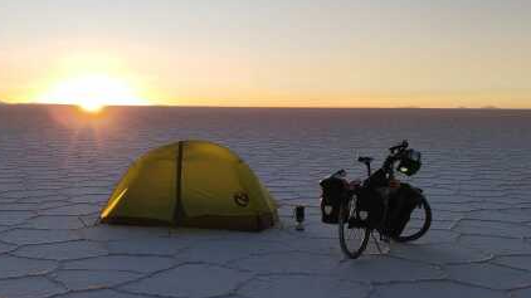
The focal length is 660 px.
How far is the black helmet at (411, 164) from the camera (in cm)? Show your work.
Opposite edges: (410, 148), (409, 176)
Physical size: about 16.4 cm
Size in pixels = sqrt((410 - 409)^2 + (176 - 148)^2) = 28 px
Depth = focal length * physical size / size in pixels = 660 * 16.4 / 28 = 386.6 cm
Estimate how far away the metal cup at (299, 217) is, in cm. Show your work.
Opposite edges: (299, 204), (299, 230)
Physical size: about 18.8 cm
Size in pixels = 230 - 204 = 26 px
Depth = focal length * physical size / size in pixels = 660 * 18.8 / 26 = 477.2 cm
